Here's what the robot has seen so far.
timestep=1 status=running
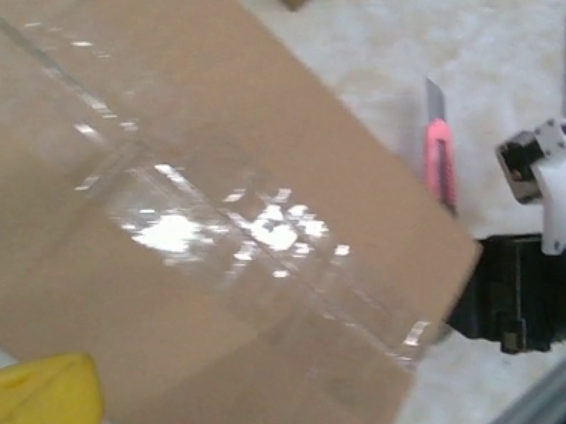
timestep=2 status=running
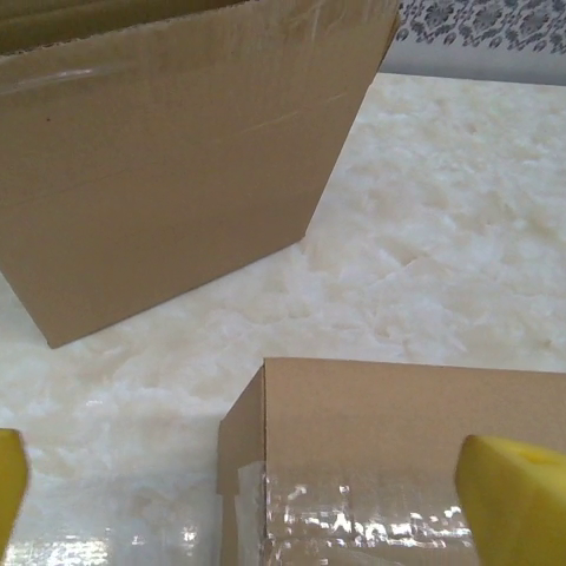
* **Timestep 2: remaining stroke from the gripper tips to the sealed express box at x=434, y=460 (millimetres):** 64
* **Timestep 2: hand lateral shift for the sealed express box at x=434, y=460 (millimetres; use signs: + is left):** -76
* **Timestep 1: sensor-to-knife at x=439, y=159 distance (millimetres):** 426
